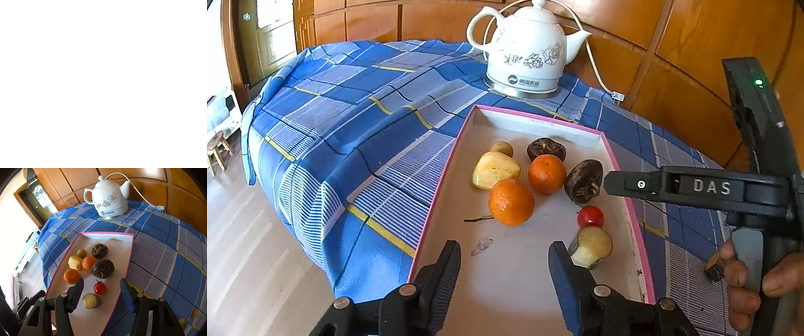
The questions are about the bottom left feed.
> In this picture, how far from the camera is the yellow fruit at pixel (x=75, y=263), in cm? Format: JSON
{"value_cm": 20.3}
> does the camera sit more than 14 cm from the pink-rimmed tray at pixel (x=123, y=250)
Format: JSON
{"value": true}
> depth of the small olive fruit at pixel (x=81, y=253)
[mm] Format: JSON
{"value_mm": 222}
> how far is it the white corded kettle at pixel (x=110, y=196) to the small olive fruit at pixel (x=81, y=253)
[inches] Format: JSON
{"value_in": 8.8}
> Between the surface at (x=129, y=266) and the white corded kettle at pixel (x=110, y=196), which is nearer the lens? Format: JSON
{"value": "surface at (x=129, y=266)"}
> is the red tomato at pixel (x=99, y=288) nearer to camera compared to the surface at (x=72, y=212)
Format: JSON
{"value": true}
